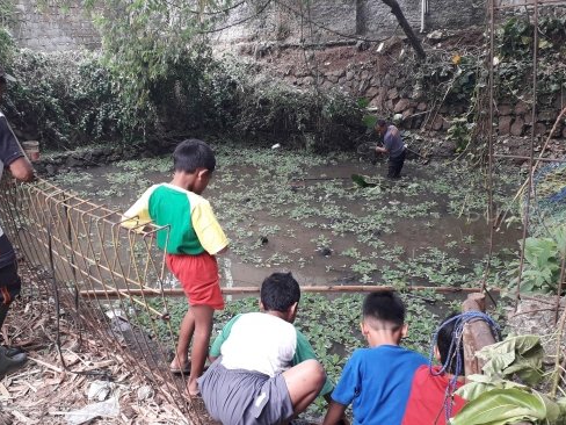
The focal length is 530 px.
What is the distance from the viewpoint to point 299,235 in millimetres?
6531

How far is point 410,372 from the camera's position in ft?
7.02

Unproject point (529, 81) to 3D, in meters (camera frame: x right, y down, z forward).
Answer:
(4.32, -2.30, 9.58)

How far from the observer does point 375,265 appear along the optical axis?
556cm

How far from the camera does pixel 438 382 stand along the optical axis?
2.04m

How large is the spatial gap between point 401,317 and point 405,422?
47 centimetres

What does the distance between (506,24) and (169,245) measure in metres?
9.26

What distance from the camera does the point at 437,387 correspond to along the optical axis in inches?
80.5

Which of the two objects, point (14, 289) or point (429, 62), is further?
point (429, 62)

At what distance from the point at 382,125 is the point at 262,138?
3.44 meters

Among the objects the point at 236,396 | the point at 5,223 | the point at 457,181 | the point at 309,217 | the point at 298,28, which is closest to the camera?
the point at 236,396

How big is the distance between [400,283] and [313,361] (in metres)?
2.83

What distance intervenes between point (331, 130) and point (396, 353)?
914 centimetres

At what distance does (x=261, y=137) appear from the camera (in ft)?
39.2

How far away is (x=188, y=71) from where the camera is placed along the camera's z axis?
36.6 feet

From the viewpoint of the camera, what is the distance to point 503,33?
980cm

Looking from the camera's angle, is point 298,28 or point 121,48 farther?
point 298,28

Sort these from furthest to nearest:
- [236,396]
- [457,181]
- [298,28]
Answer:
[298,28]
[457,181]
[236,396]

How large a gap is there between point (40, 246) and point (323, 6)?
10.9m

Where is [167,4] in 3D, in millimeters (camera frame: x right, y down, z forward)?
(-1943, -3505, 8767)

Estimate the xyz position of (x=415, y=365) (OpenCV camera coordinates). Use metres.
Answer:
(0.53, 0.61, 2.16)

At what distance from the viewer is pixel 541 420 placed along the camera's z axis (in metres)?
1.24

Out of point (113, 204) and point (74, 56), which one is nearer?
point (113, 204)
